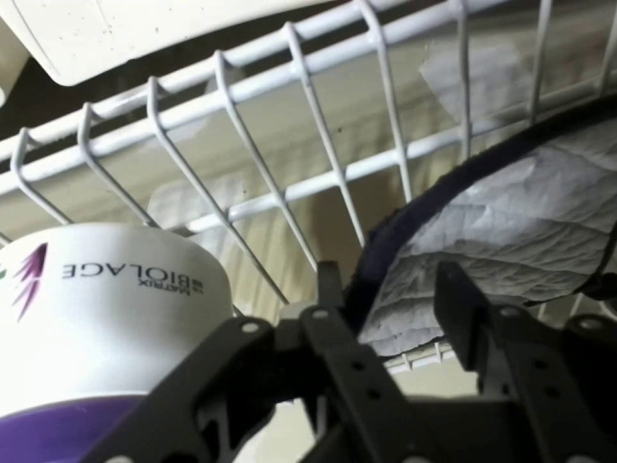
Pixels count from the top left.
Depth estimate for the spot at <418, 384>, please. Report lengths in m. Number only. -> 0.399
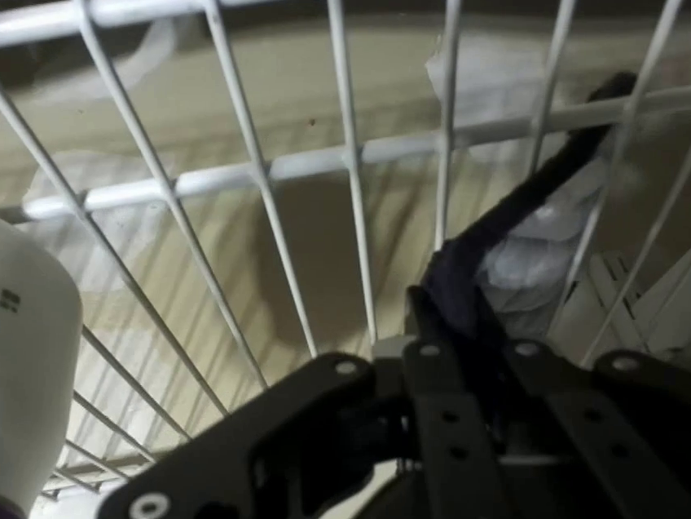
Depth estimate for the spot at <12, 394>, please. Report lengths in m. Number only. -> 0.140
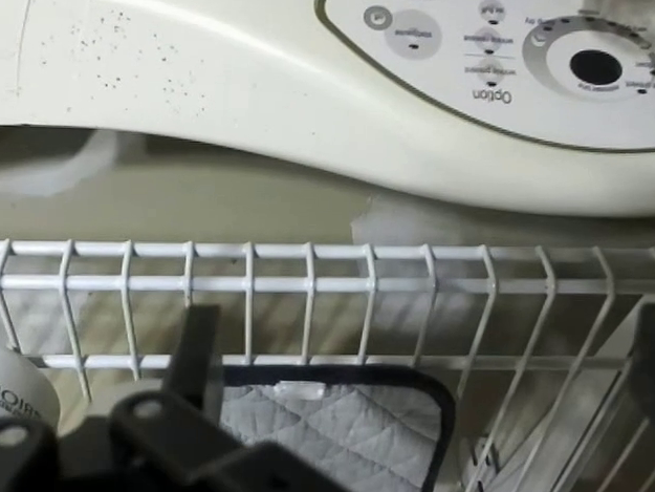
Depth estimate for the spot at <583, 268>, please. Report lengths in m. Number only. -> 0.334
